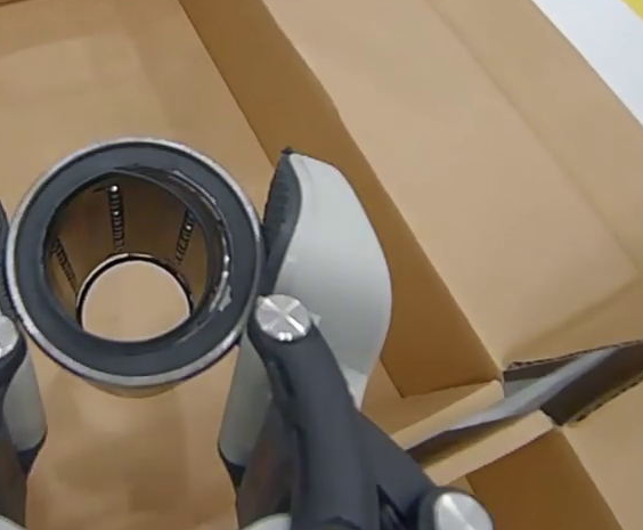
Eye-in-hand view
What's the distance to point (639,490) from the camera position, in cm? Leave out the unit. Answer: 24.4
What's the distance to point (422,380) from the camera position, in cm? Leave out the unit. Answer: 27.1
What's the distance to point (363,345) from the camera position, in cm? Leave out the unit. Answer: 10.6
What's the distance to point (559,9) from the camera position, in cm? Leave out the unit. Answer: 153.2
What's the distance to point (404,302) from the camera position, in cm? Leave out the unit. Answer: 26.5
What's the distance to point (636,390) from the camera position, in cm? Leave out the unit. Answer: 27.8
